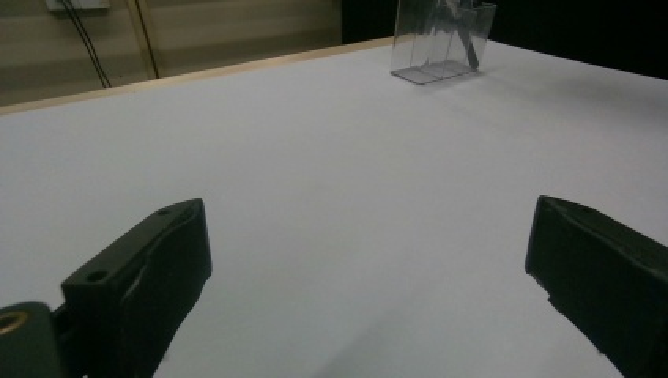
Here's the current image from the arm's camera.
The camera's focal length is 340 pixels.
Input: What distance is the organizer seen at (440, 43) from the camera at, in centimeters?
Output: Its depth is about 41.2 centimeters.
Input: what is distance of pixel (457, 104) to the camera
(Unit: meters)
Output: Roughly 0.391 meters from the viewpoint.
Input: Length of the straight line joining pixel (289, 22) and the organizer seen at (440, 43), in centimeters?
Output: Around 141.7 centimeters, point to point.
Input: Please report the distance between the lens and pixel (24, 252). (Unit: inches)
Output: It's 7.7 inches away.
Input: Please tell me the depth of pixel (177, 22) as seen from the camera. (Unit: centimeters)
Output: 133.9 centimeters, roughly.
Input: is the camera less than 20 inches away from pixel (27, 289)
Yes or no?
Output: Yes.
